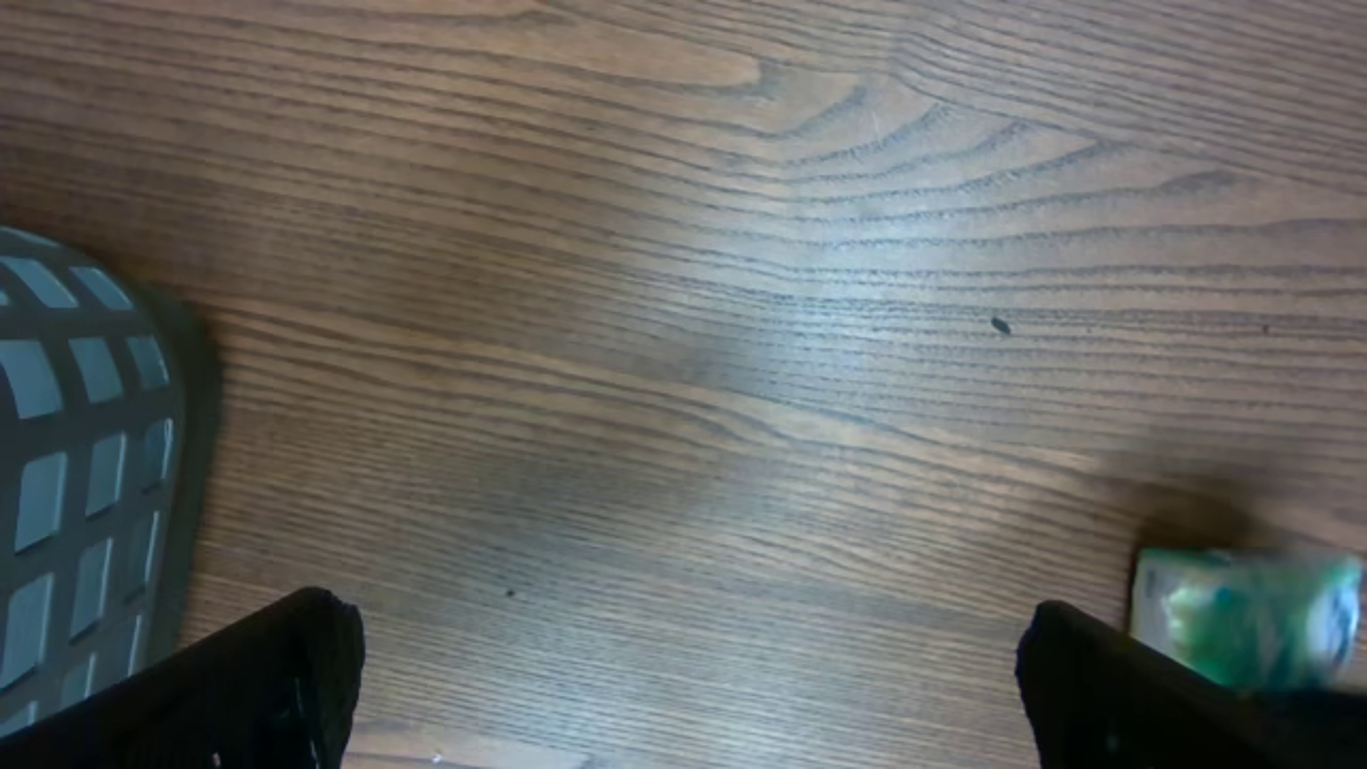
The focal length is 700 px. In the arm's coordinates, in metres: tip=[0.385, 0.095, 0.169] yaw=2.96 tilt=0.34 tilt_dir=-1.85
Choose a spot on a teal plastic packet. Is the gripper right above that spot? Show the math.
Teal plastic packet: pixel (1246, 611)
Where the gripper would land: (668, 419)
Error right in the picture ≈ 0.217 m
Error up in the picture ≈ -0.068 m
Picture right, in the arm's axes = (cos(yaw), sin(yaw)) = (cos(2.96), sin(2.96)) = (-0.984, 0.181)
Picture up, in the arm's axes = (-sin(yaw), cos(yaw)) = (-0.181, -0.984)
Move = error right × picture right + error up × picture up = 0.217 × (-0.984, 0.181) + (-0.068) × (-0.181, -0.984) = (-0.201, 0.106) m
Goal = tip + move = (0.385, 0.095) + (-0.201, 0.106) = (0.184, 0.201) m
Distance to move = √((-0.201)² + 0.106²) = 0.227 m
Lined up (within 0.02 m)? 0.227 ≥ 0.02, so no
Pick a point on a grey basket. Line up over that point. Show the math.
Grey basket: pixel (97, 338)
Where the gripper would land: (668, 419)
Error right in the picture ≈ -0.156 m
Error up in the picture ≈ 0.033 m
Picture right, in the arm's axes = (cos(yaw), sin(yaw)) = (cos(2.96), sin(2.96)) = (-0.984, 0.181)
Picture up, in the arm's axes = (-sin(yaw), cos(yaw)) = (-0.181, -0.984)
Move = error right × picture right + error up × picture up = -0.156 × (-0.984, 0.181) + 0.033 × (-0.181, -0.984) = (0.148, -0.061) m
Goal = tip + move = (0.385, 0.095) + (0.148, -0.061) = (0.533, 0.034) m
Distance to move = √(0.148² + (-0.061)²) = 0.160 m
Already lined up (within 0.02 m)? 0.160 ≥ 0.02, so no
